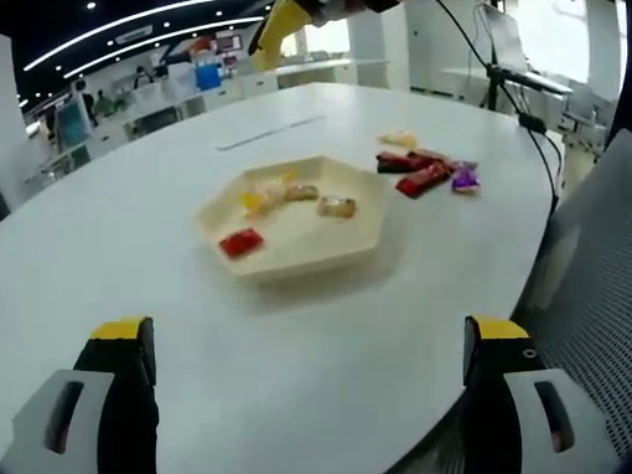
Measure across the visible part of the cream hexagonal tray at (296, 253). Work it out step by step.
Physical size ≈ 20.7 cm
Opposite edges: (203, 234), (382, 201)
Apparent size = sqrt((382 - 203)^2 + (234 - 201)^2) = 182 px
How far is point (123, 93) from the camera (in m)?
4.92
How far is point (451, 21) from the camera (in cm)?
315.1
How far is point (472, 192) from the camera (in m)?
0.31
